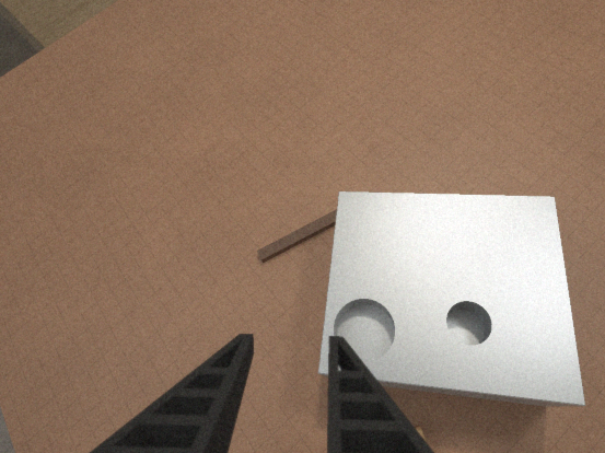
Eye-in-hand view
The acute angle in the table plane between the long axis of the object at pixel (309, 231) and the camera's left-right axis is 25 deg.
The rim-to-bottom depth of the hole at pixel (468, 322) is 2 cm.
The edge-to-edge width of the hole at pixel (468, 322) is 2 cm.
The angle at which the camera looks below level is 63 deg.
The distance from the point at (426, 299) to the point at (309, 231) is 11 cm.
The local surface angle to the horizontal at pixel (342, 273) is 0 deg.
